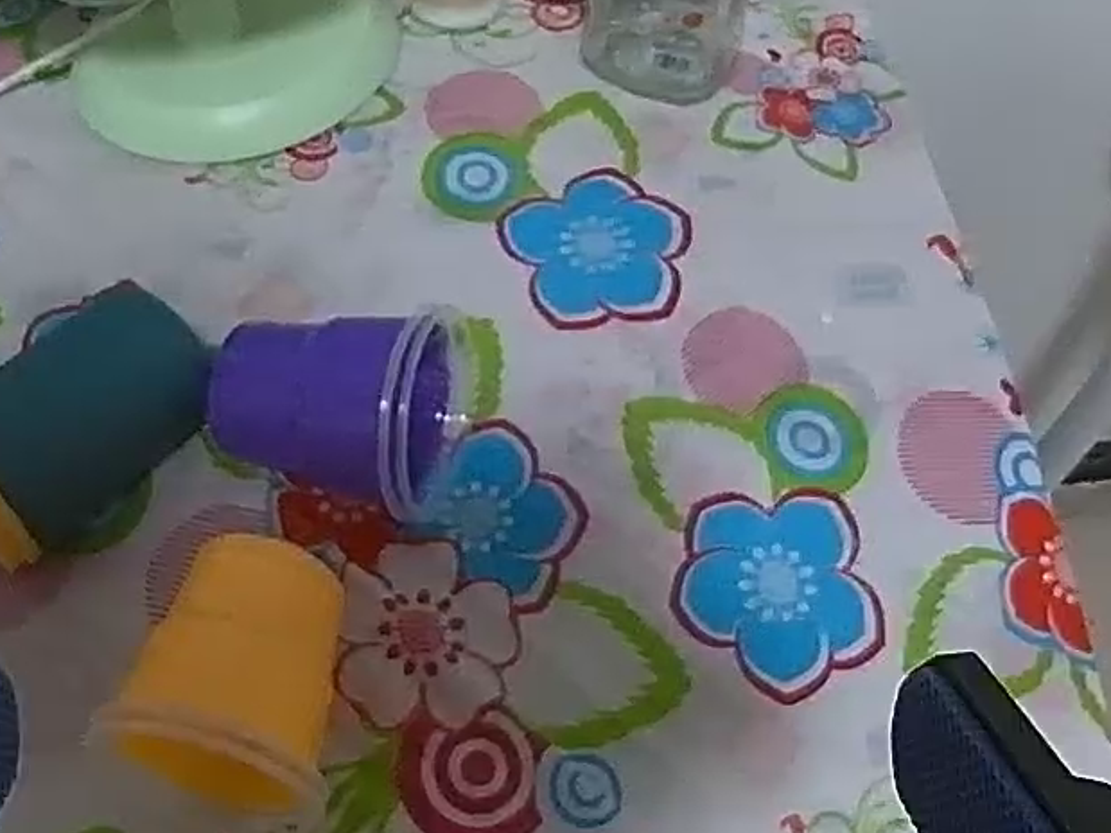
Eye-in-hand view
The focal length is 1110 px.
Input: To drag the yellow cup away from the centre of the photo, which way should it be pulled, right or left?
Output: left
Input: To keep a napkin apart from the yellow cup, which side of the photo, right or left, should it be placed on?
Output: right
